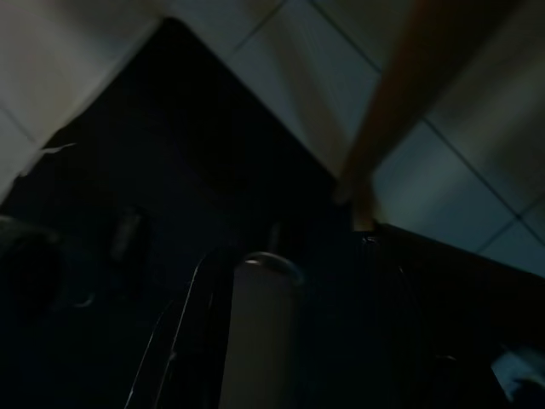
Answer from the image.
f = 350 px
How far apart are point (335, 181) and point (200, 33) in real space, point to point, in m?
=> 0.373
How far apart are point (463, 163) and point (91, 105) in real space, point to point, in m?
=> 0.692
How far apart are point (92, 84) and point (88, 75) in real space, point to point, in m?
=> 0.020
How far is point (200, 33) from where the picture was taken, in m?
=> 0.642
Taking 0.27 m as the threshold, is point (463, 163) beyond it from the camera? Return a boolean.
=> True
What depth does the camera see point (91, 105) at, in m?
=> 0.656
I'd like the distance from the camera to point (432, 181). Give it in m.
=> 0.596
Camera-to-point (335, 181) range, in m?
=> 0.614
